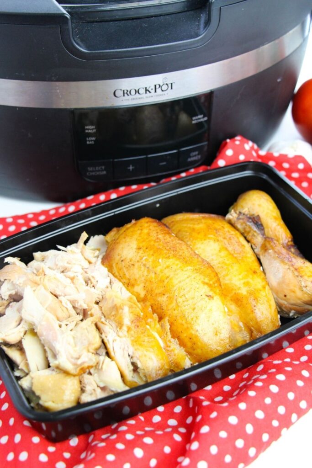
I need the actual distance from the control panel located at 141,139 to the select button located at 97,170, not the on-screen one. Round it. 2 inches
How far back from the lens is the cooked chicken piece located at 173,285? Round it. 27 inches
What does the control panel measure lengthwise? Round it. 5 inches
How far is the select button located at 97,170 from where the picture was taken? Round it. 32 inches
